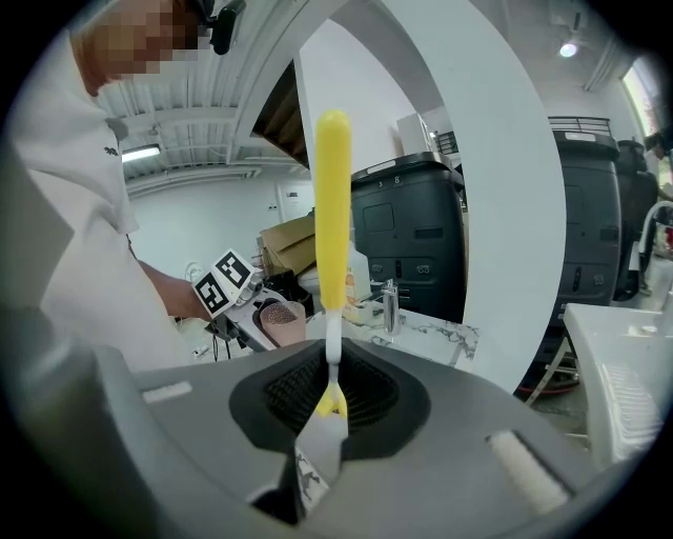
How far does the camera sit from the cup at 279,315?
11.5in
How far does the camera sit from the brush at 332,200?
3.0in
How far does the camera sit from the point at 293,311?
11.9in
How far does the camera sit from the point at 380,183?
26.6in
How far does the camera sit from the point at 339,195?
2.9in
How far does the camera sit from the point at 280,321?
11.5in
